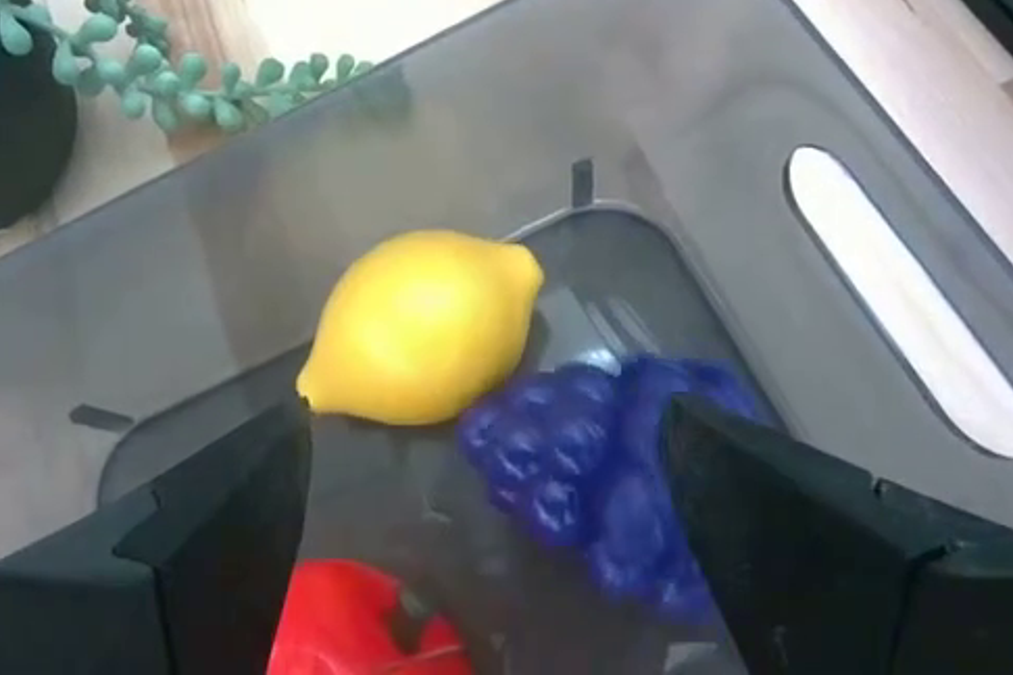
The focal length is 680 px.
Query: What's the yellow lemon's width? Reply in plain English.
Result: Edge to edge, the yellow lemon spans 0.046 m.
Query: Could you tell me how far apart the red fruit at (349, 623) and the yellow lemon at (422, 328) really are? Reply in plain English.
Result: A string stretched from the red fruit to the yellow lemon would measure 0.058 m.
